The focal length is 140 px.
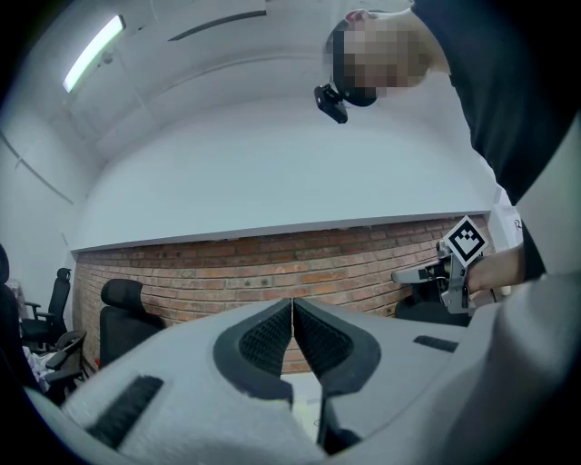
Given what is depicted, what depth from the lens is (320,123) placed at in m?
0.969

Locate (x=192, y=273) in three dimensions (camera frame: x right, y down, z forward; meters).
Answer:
(-0.558, 0.237, 0.658)

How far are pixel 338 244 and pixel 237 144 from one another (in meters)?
0.965

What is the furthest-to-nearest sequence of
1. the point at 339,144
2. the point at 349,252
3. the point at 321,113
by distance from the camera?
the point at 321,113
the point at 339,144
the point at 349,252

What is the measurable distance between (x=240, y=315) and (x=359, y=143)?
1.197 m

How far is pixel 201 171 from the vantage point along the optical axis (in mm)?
767

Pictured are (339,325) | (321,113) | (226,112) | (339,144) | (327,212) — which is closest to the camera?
(339,325)

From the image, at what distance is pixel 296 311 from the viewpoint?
0.323 feet

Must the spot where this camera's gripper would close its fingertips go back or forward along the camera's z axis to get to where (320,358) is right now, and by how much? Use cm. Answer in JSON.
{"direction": "back", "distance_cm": 4.0}

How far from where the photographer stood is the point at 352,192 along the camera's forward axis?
67.3 cm

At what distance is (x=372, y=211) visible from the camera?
24.72 inches

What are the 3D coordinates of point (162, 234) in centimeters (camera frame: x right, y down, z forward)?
(-70.9, 1.6, 59.6)

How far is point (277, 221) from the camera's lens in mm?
609

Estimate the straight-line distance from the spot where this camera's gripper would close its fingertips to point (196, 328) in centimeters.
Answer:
8.0

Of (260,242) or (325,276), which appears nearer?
(325,276)

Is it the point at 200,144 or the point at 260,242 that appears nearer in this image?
the point at 260,242

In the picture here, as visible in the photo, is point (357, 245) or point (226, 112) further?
point (226, 112)

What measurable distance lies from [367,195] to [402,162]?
563 millimetres

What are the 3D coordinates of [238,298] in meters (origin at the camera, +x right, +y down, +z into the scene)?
(-0.259, 0.328, 0.612)

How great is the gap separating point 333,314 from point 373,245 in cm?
76.7

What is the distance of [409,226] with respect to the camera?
2.450ft

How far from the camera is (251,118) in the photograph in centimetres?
104.3

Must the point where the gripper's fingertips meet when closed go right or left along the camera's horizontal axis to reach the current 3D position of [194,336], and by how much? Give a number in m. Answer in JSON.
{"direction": "left", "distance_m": 0.055}

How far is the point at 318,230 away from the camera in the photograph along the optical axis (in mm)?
741

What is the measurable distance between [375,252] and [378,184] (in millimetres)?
394

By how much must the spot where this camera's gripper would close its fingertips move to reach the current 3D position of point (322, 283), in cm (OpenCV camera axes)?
(14.7, 20.0, 52.5)

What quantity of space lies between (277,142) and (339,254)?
842mm
